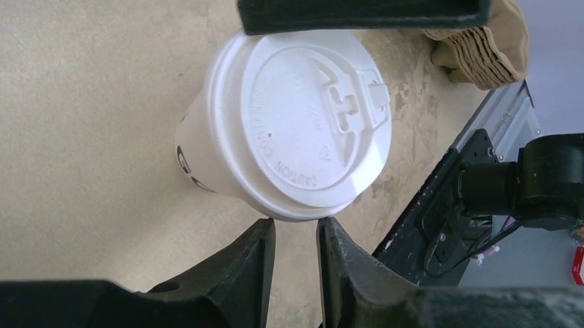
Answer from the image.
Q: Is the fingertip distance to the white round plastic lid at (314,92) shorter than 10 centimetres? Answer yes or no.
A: Yes
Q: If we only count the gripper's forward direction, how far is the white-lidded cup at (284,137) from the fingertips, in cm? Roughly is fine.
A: About 1 centimetre.
